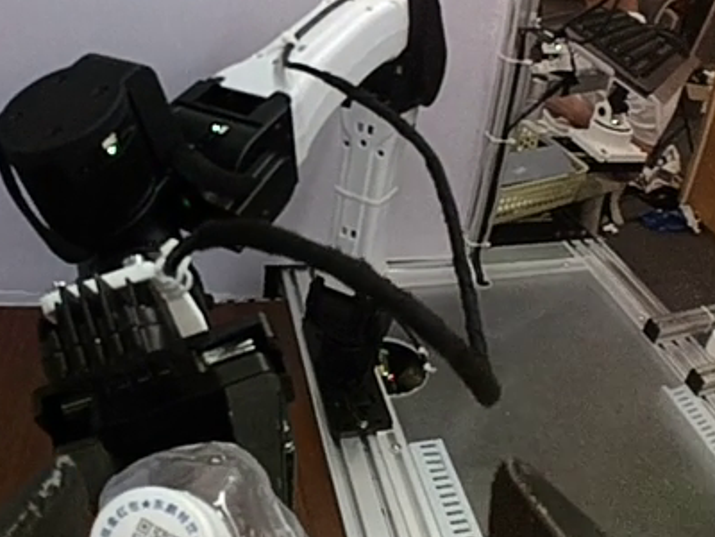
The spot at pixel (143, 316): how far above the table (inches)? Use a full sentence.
The spot at pixel (143, 316) is 16.3in above the table.
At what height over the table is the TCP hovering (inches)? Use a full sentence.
The tool tip's height over the table is 16.7in.
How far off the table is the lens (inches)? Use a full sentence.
The camera is 20.3in above the table.
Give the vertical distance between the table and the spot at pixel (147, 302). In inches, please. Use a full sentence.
Relative to the table, the height of the spot at pixel (147, 302) is 16.3in.
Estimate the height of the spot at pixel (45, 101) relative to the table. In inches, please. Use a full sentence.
Relative to the table, the height of the spot at pixel (45, 101) is 17.0in.
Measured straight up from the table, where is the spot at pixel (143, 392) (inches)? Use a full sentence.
Measured up from the table, the spot at pixel (143, 392) is at 13.8in.
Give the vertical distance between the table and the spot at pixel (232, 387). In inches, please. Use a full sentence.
The spot at pixel (232, 387) is 13.9in above the table.
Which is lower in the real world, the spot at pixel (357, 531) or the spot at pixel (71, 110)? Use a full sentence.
Of the spot at pixel (357, 531) and the spot at pixel (71, 110), the spot at pixel (357, 531) is lower.
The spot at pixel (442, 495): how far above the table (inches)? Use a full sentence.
Measured up from the table, the spot at pixel (442, 495) is at 0.0in.
